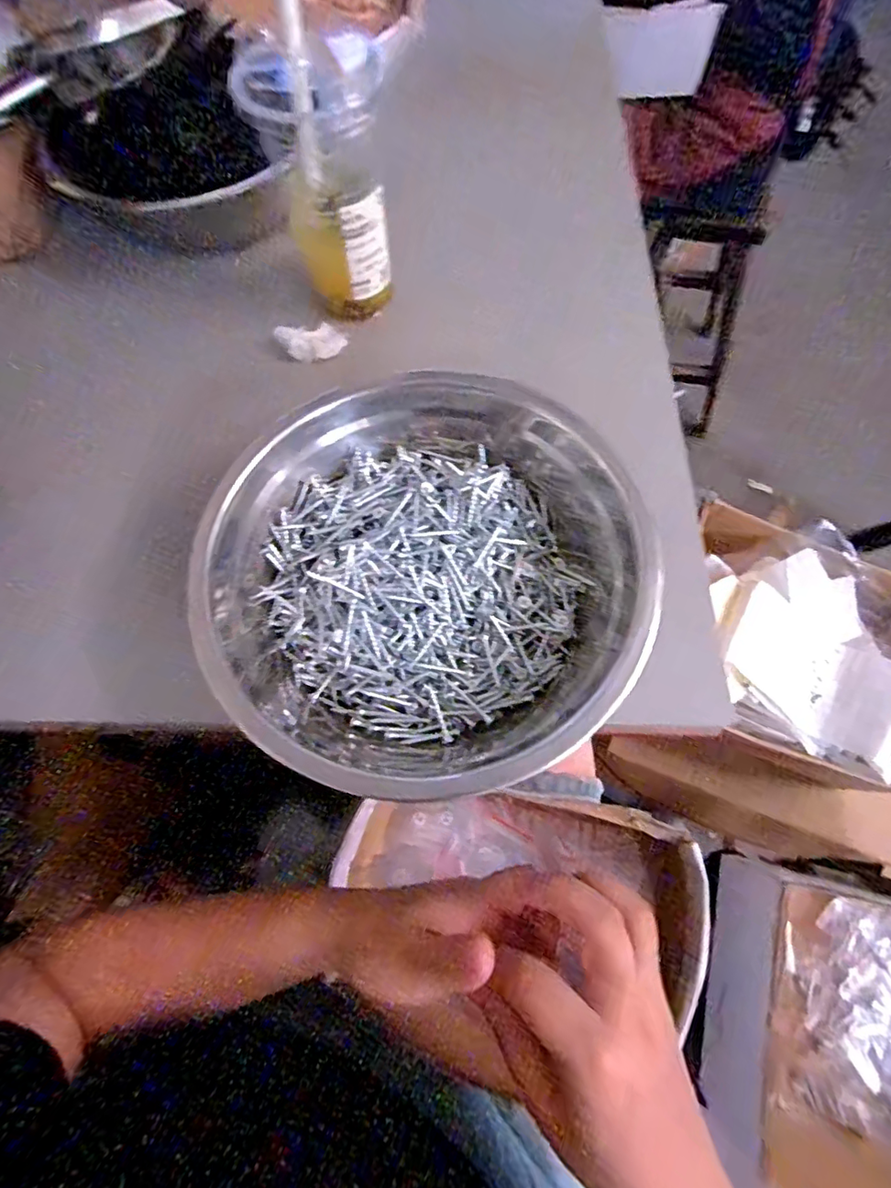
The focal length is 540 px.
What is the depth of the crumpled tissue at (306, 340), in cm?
44.5
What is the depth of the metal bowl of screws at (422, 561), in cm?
33.7
